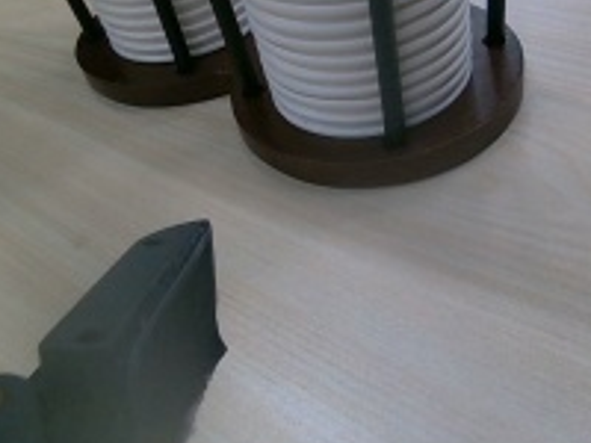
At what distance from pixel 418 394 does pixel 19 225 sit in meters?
0.155

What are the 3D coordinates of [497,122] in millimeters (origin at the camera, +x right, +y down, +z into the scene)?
(67, -33, 205)

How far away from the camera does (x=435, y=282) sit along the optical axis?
0.176m

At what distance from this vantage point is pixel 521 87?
0.711 ft

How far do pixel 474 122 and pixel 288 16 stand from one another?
6.7cm

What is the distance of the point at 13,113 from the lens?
0.955 ft

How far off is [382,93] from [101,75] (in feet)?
0.452

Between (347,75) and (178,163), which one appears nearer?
(347,75)

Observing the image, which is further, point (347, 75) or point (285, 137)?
point (285, 137)

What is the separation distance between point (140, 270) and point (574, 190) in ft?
0.482

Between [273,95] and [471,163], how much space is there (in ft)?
0.233

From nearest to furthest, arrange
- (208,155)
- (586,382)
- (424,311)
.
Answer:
(586,382) → (424,311) → (208,155)

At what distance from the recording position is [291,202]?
0.212 metres

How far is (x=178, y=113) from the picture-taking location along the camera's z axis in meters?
0.262

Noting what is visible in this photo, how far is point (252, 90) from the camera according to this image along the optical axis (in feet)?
0.772

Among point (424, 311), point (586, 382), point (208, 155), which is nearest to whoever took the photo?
point (586, 382)

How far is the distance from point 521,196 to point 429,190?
28 mm

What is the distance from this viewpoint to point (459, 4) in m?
0.192

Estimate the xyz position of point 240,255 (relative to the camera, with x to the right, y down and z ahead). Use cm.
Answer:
(-1.6, 1.0, 20.1)

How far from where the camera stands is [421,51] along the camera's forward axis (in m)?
0.189

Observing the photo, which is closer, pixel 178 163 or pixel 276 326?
pixel 276 326

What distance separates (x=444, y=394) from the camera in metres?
0.152

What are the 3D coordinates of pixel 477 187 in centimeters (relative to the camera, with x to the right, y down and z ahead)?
(5.7, -1.1, 19.7)
